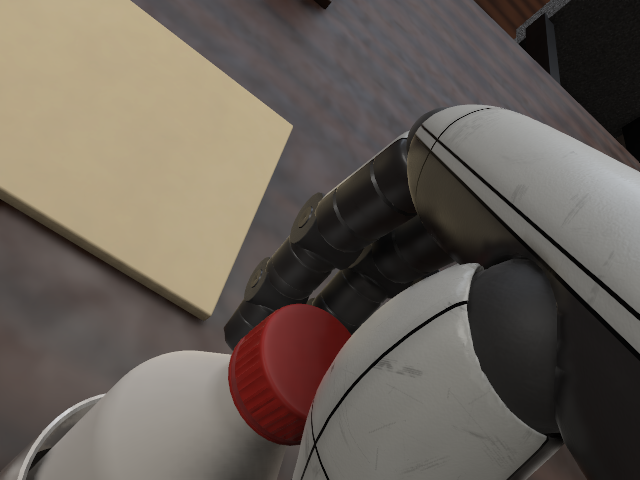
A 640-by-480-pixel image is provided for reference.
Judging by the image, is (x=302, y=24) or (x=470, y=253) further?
(x=302, y=24)

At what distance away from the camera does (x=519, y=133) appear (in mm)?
131

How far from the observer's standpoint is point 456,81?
0.90m

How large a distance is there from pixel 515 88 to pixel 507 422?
104.0 cm

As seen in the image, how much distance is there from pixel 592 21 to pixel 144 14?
1.83 metres

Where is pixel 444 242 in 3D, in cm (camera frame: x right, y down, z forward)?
(3.0, 0.1, 14.2)

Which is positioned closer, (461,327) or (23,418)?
(461,327)

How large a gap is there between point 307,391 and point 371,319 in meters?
0.04

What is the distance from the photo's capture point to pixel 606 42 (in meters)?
1.97

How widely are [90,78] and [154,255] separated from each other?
154mm

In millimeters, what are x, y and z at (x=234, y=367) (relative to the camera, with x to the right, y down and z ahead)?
(-23, 34, 157)

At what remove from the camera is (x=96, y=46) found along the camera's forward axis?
0.48 metres

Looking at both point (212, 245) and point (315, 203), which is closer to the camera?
point (315, 203)

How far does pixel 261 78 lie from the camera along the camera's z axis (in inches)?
24.00

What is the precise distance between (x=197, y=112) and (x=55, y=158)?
141 mm

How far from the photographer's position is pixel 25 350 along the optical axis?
34.8 cm

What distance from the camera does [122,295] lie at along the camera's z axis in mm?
402

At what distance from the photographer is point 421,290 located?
0.11 metres

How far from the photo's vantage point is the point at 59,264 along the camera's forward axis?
1.264 ft

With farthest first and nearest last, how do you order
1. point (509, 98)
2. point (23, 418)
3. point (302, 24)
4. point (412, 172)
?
1. point (509, 98)
2. point (302, 24)
3. point (23, 418)
4. point (412, 172)

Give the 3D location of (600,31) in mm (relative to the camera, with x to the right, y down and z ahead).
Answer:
(929, -691, 1953)

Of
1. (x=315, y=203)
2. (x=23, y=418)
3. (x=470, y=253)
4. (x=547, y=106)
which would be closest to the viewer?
(x=470, y=253)

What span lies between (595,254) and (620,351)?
17mm
